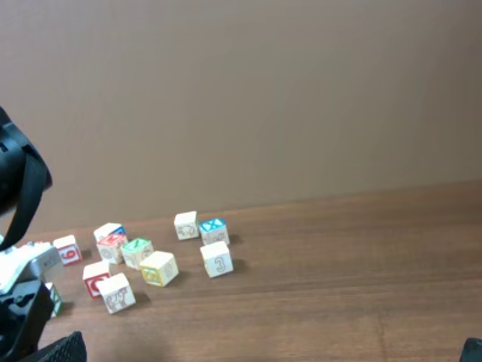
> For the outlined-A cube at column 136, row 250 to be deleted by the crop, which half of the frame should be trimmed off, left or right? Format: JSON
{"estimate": "left"}
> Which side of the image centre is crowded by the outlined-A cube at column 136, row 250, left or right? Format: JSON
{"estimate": "left"}
